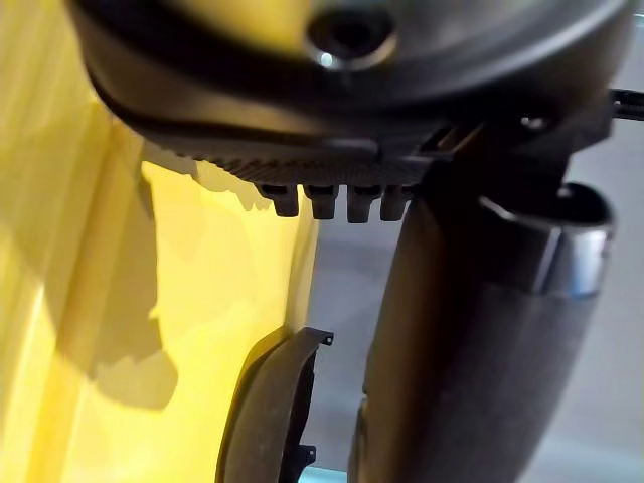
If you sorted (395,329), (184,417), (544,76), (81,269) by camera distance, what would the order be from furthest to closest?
1. (184,417)
2. (81,269)
3. (395,329)
4. (544,76)

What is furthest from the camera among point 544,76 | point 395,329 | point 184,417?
point 184,417

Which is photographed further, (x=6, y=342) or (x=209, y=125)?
(x=6, y=342)

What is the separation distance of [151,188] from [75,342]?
0.06 meters

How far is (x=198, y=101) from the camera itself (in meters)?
0.04

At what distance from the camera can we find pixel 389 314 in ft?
0.23

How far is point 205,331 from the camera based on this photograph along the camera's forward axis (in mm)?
172

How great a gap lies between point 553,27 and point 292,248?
12.74 inches

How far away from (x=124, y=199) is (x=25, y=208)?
30 mm

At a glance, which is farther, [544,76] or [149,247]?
[149,247]

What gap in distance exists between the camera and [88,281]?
0.09 m

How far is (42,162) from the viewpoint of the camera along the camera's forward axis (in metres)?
0.08

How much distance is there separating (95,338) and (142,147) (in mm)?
68

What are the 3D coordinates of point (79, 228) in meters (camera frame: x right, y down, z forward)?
(-0.075, -0.008, 0.089)

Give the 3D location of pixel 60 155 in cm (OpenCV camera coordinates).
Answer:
(-7.4, -2.8, 8.1)

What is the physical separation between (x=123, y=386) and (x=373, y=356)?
0.336 ft

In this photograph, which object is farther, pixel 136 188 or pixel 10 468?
pixel 136 188

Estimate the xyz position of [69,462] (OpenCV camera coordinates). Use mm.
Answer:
(-86, 67, 96)

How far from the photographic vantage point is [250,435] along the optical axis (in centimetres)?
21.6

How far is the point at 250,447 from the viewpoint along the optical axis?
0.21 metres

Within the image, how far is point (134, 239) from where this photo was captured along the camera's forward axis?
0.362 feet

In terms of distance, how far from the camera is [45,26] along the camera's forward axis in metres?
0.07
